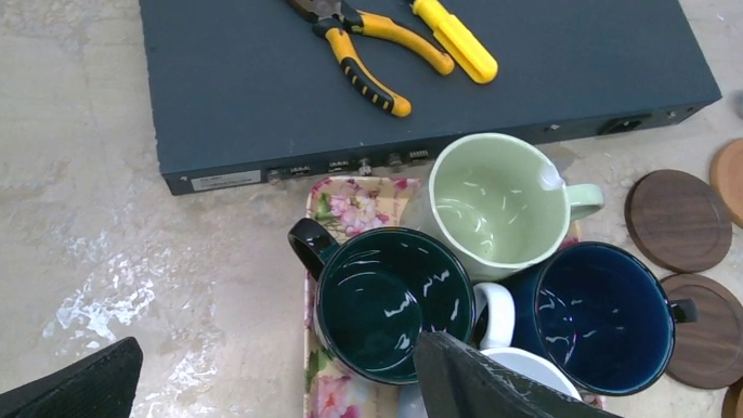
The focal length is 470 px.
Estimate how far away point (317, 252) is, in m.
0.28
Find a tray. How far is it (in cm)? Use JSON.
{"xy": [355, 205], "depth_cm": 36.1}
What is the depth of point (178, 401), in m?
0.32
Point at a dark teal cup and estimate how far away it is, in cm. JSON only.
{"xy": [393, 286], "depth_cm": 32.8}
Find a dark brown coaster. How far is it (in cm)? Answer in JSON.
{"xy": [677, 216], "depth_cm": 38.0}
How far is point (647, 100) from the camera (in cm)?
36.0
